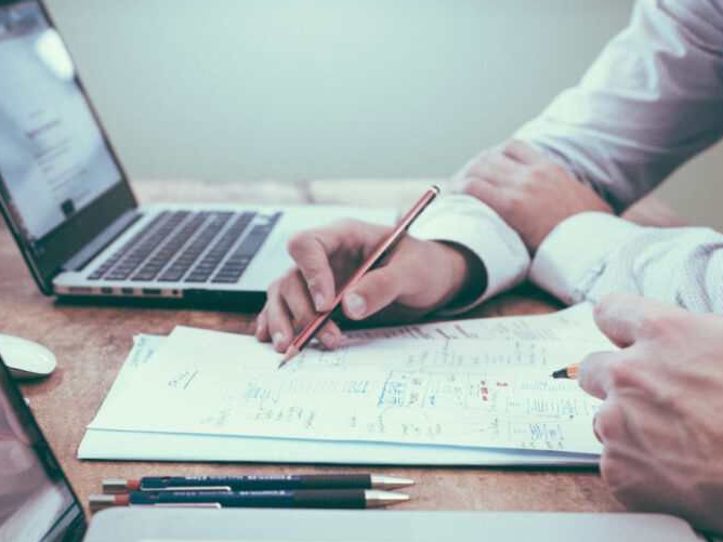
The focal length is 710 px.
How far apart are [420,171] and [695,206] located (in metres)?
0.78

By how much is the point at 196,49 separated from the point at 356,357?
1535 mm

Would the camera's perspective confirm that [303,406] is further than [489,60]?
No

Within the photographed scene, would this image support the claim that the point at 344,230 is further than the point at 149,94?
No

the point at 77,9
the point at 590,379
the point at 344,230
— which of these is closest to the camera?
the point at 590,379

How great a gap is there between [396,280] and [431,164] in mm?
1464

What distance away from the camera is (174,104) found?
1960mm

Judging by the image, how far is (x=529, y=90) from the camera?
1.98 m

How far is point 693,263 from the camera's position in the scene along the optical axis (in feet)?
2.26

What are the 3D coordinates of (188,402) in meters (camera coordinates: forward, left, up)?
(0.51, 0.13, -0.10)

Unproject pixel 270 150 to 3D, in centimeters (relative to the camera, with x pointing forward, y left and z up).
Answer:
(203, 26, 34)

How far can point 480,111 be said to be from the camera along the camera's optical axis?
6.58 ft

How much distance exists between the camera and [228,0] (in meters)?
1.86

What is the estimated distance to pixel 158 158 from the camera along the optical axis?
202 cm

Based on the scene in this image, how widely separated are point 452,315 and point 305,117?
138cm

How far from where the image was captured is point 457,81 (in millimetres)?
1972

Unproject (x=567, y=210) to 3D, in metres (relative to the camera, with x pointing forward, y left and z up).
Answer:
(0.89, -0.25, 0.07)

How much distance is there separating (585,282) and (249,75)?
1.43 meters

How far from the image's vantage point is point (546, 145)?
1004 millimetres

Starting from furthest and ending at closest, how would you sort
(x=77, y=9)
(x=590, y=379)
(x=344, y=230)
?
(x=77, y=9) > (x=344, y=230) > (x=590, y=379)

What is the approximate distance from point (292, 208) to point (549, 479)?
2.07 ft

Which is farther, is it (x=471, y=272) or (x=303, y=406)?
(x=471, y=272)

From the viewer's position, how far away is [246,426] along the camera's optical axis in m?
0.48
